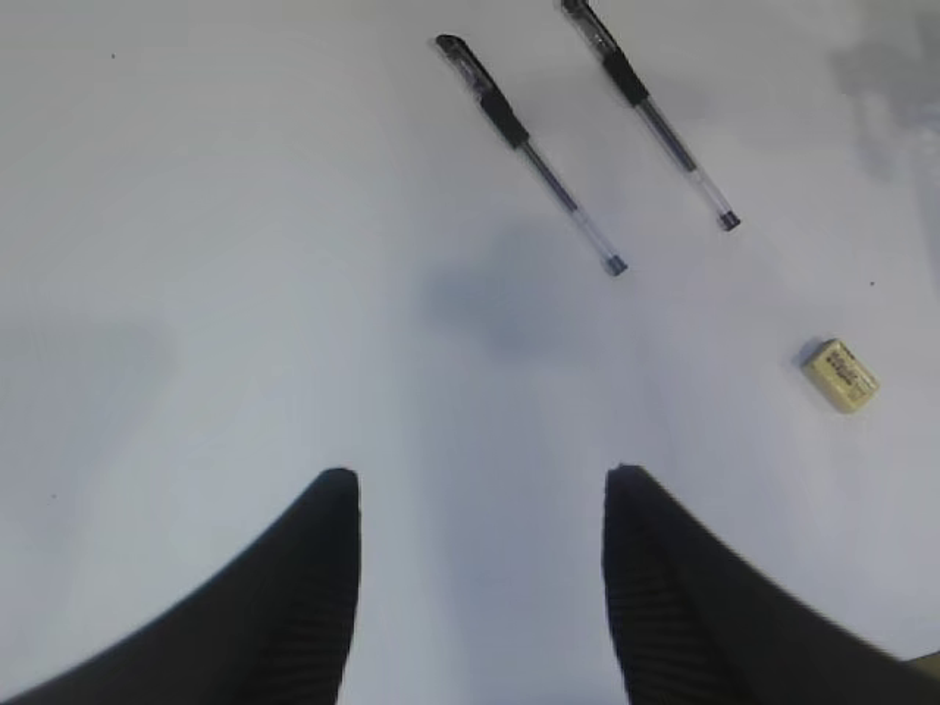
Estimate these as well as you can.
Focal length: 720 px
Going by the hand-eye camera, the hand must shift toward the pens up.
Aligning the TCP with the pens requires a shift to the right.
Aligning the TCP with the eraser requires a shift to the right.
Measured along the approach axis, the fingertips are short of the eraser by 23.4 cm.
